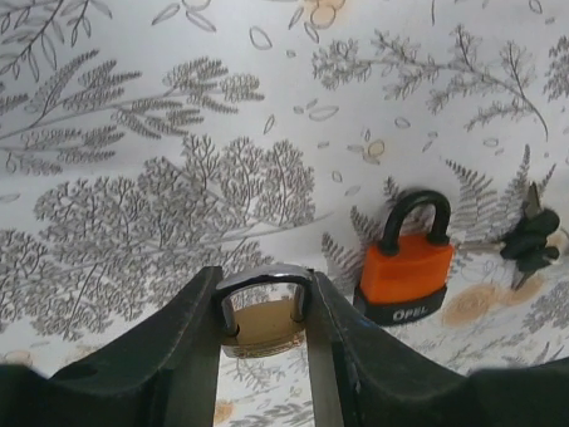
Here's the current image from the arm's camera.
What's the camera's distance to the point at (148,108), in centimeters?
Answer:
15.8 centimeters.
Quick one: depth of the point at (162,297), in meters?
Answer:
Somewhere near 0.216 meters.
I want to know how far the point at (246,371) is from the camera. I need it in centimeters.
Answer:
Somewhere near 27.7 centimeters.
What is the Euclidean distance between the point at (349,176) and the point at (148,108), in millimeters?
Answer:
approx 88 millimeters
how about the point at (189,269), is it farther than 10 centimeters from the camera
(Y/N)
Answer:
Y
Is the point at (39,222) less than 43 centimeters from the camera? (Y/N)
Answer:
Y
